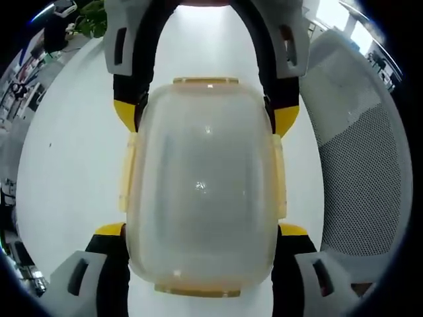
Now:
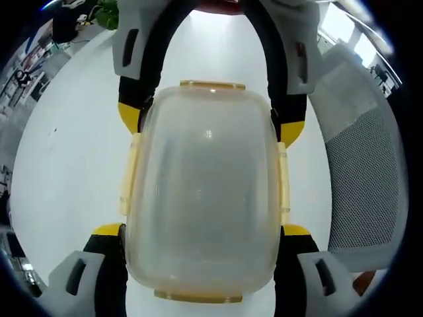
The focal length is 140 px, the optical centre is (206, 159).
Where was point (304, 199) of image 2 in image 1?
[287, 208]
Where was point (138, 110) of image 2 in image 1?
moved
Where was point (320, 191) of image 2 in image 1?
[308, 197]
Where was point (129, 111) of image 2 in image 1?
moved
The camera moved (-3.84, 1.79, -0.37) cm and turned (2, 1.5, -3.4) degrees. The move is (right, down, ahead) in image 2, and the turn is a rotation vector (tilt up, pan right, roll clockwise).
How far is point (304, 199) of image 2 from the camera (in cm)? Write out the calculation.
Match in image 1: (287, 208)
Lens distortion: too large to triangulate
Depth by eye ~ 14.8 cm
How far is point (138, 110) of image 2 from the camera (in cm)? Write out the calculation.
Match in image 1: it moved, so can't triangulate
Depth by eye ~ 10.1 cm
